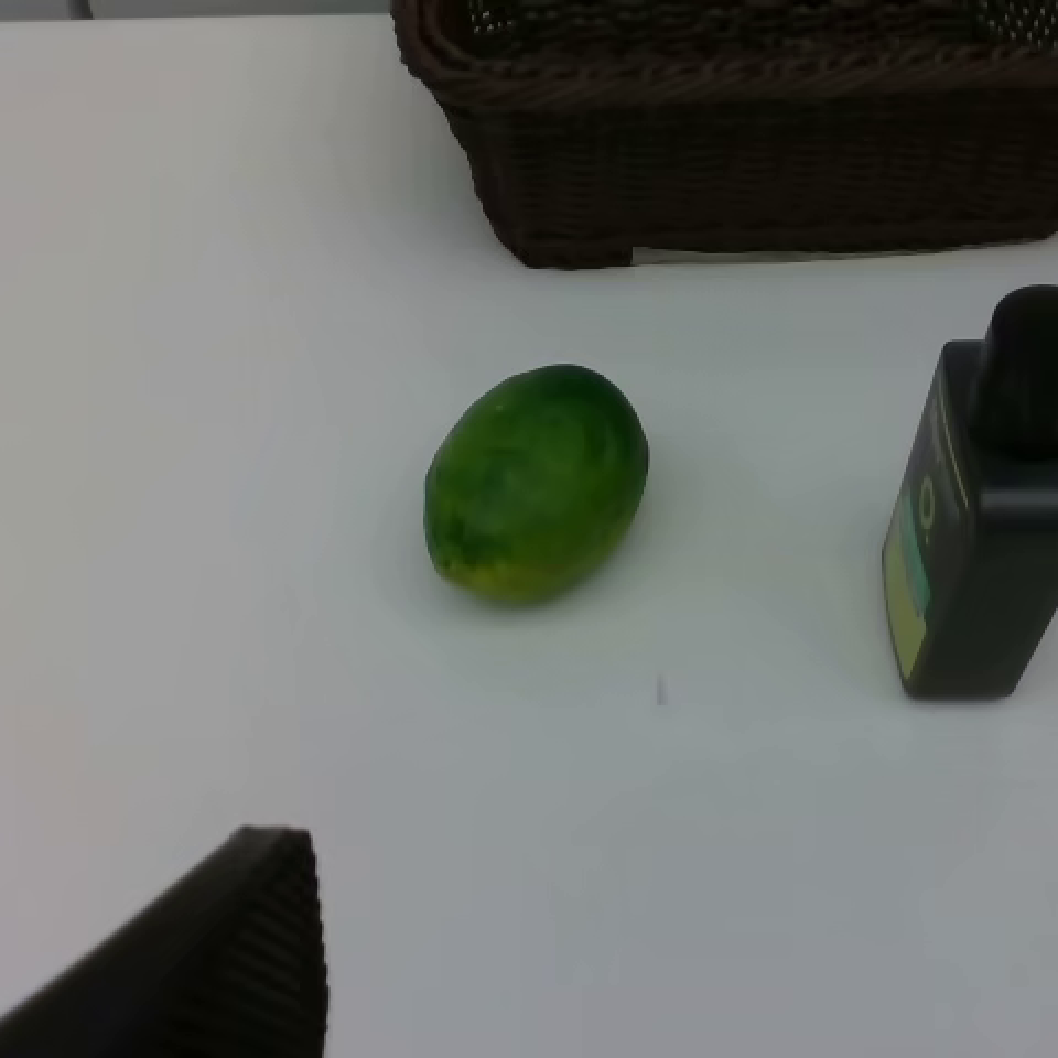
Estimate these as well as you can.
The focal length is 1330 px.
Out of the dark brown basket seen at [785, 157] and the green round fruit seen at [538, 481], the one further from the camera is the dark brown basket.
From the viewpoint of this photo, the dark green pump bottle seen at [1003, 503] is 0.343 meters away.
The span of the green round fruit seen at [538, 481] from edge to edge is 0.063 meters.
